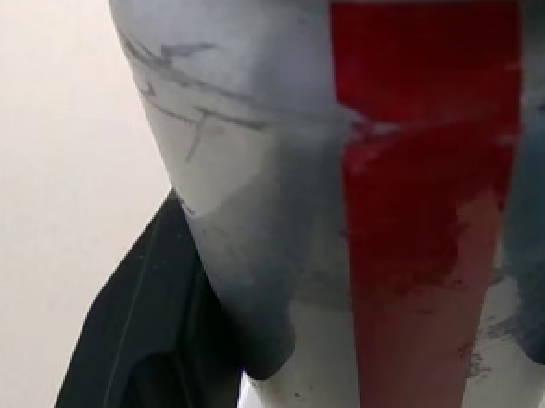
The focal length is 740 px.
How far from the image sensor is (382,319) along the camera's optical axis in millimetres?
73

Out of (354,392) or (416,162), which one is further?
(354,392)

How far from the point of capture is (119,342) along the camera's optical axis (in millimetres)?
84

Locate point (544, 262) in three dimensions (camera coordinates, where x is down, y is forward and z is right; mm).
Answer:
(6, 69, 26)

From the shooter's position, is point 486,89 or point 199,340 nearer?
point 486,89

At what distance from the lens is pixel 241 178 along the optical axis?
0.210ft

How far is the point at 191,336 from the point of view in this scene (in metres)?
0.085

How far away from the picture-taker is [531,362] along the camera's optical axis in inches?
3.41

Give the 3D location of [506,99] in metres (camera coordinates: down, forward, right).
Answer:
(-0.008, 0.053, 0.018)

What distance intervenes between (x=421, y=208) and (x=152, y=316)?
39mm

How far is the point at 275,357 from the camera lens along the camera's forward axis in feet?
0.292

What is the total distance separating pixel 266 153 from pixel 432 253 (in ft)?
0.058

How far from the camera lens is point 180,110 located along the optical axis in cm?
6.3

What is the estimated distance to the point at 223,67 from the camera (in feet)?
0.187

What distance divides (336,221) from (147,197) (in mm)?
256

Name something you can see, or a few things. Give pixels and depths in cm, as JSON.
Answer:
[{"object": "bottle", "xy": [395, 199], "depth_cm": 6.0}]
